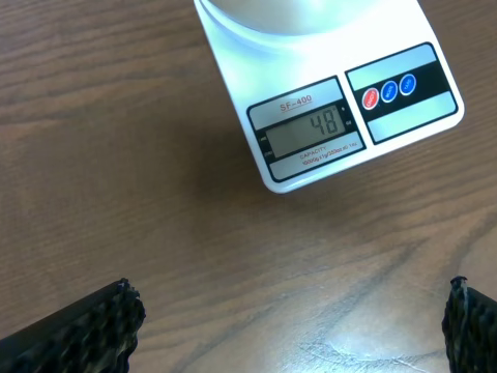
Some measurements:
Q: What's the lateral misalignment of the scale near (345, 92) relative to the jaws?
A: 36 millimetres to the right
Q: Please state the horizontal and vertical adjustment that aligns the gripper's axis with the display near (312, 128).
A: 13 millimetres to the right and 7 millimetres up
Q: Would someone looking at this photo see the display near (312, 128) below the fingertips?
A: no
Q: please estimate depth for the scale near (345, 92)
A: 232 millimetres
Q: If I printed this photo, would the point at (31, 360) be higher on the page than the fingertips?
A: no
